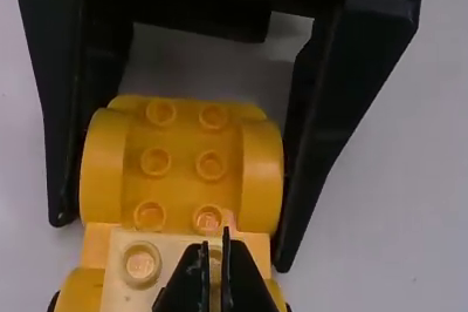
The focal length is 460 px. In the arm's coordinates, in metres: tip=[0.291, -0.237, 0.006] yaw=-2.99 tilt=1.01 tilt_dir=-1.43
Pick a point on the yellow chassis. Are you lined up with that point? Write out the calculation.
Yellow chassis: pixel (183, 188)
Going straight down, the gripper lands at: (207, 303)
Error right in the image ≈ -0.006 m
Error up in the image ≈ 0.025 m
Image right, in the arm's axes = (cos(yaw), sin(yaw)) = (cos(-2.99), sin(-2.99)) = (-0.989, -0.151)
Image up, in the arm's axes = (-sin(yaw), cos(yaw)) = (0.151, -0.989)
Move = error right * image right + error up * image up = -0.006 * (-0.989, -0.151) + 0.025 * (0.151, -0.989) = (0.010, -0.024) m
New position = tip + move = (0.291, -0.237) + (0.010, -0.024) = (0.301, -0.261) m
Distance to move = sqrt(0.010^2 + (-0.024)^2) = 0.026 m
Lined up (within 0.02 m)? 0.026 >= 0.02, so no
